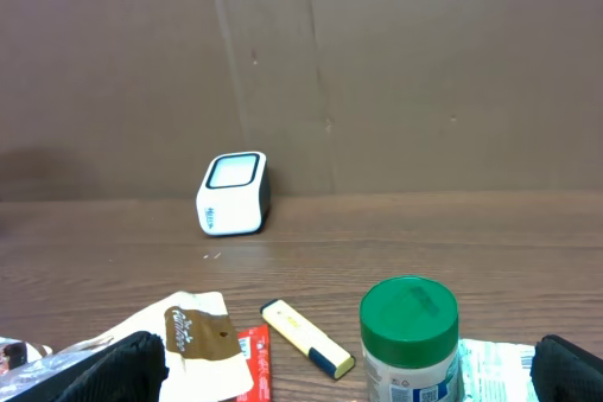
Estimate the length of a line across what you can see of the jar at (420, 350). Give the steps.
Actual size: about 6.0 cm
Edge pixels: (363, 353), (456, 349)
Apparent size = sqrt((456 - 363)^2 + (353 - 349)^2) = 93 px
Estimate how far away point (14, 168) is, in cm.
78.4
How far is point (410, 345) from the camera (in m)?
0.226
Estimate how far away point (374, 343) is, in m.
0.240
